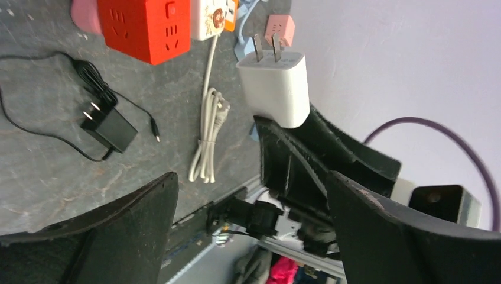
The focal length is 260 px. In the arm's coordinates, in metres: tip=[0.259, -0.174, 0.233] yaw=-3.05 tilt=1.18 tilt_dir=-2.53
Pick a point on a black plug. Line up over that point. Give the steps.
Black plug: at (105, 124)
Where the gripper would land: (36, 123)
Gap right in the picture ≈ 0.050 m
Gap up in the picture ≈ -0.013 m
Picture right, in the arm's axes = (cos(yaw), sin(yaw)) = (cos(-3.05), sin(-3.05)) = (-0.996, -0.091)
Picture up, in the arm's axes = (-sin(yaw), cos(yaw)) = (0.091, -0.996)
Move = gap right · picture right + gap up · picture up = 0.050 · (-0.996, -0.091) + (-0.013) · (0.091, -0.996) = (-0.051, 0.008) m
Goal = tip + move = (0.259, -0.174) + (-0.051, 0.008) = (0.208, -0.166) m
Length of the move = √((-0.051)² + 0.008²) = 0.052 m
Already lined up (within 0.02 m)? 0.052 ≥ 0.02, so no
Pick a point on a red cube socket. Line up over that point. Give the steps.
Red cube socket: at (145, 25)
Where the gripper would land: (36, 123)
Gap right in the picture ≈ 0.058 m
Gap up in the picture ≈ 0.084 m
Picture right, in the arm's axes = (cos(yaw), sin(yaw)) = (cos(-3.05), sin(-3.05)) = (-0.996, -0.091)
Picture up, in the arm's axes = (-sin(yaw), cos(yaw)) = (0.091, -0.996)
Move = gap right · picture right + gap up · picture up = 0.058 · (-0.996, -0.091) + 0.084 · (0.091, -0.996) = (-0.050, -0.089) m
Goal = tip + move = (0.259, -0.174) + (-0.050, -0.089) = (0.209, -0.263) m
Length of the move = √((-0.050)² + (-0.089)²) = 0.102 m
Already lined up (within 0.02 m)? 0.102 ≥ 0.02, so no
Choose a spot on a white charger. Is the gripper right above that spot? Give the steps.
White charger: at (272, 70)
Where the gripper would land: (36, 123)
Gap right in the picture ≈ 0.029 m
Gap up in the picture ≈ 0.056 m
Picture right, in the arm's axes = (cos(yaw), sin(yaw)) = (cos(-3.05), sin(-3.05)) = (-0.996, -0.091)
Picture up, in the arm's axes = (-sin(yaw), cos(yaw)) = (0.091, -0.996)
Move = gap right · picture right + gap up · picture up = 0.029 · (-0.996, -0.091) + 0.056 · (0.091, -0.996) = (-0.024, -0.058) m
Goal = tip + move = (0.259, -0.174) + (-0.024, -0.058) = (0.235, -0.232) m
Length of the move = √((-0.024)² + (-0.058)²) = 0.063 m
Lined up (within 0.02 m)? 0.063 ≥ 0.02, so no
